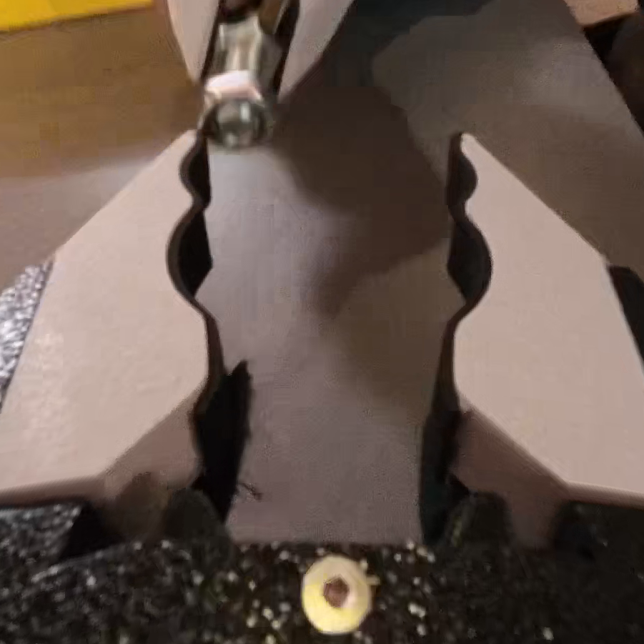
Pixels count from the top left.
I'd like to know the distance between the spot at (452,242) and the spot at (296,391). Report lengths in cm. A rough figure will do.
A string stretched from the spot at (452,242) to the spot at (296,391) would measure 9 cm.
I want to know how far the spot at (452,242) is from the camera. Report lengths in cm. A rough figure will do.
In this image, the depth of the spot at (452,242) is roughly 10 cm.
does the spot at (359,570) exceed 10 cm in distance from the camera
(yes/no)
no
Estimate how far from the lens the spot at (113,315) is. Report lengths in cm. A rough figure will do.
The camera sees the spot at (113,315) at a depth of 8 cm.
How far does the camera sit from the spot at (626,145), in cm? A rough figure will do.
The range from the camera to the spot at (626,145) is 21 cm.
Judging by depth only, is the spot at (394,12) nearer to the viewer than the spot at (296,391)? (yes/no)
no
the depth at the spot at (496,19), in cm? A rough figure will do.
From where the picture was taken, the spot at (496,19) is about 26 cm away.
